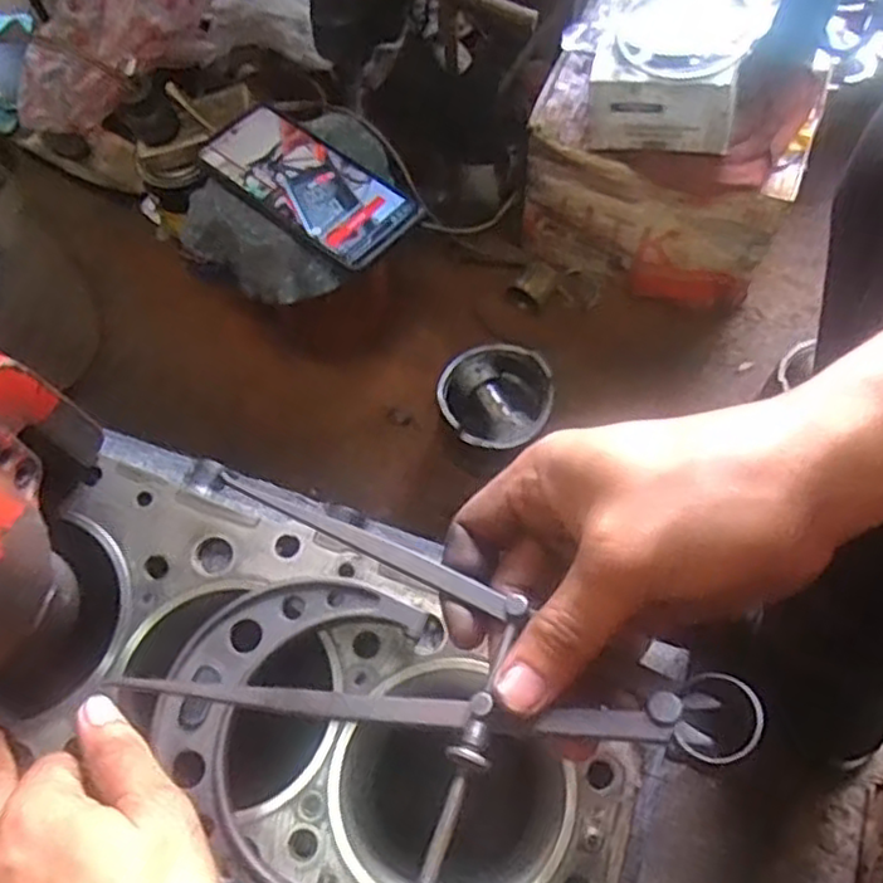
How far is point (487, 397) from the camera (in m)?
0.663
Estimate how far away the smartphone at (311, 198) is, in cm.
59.1
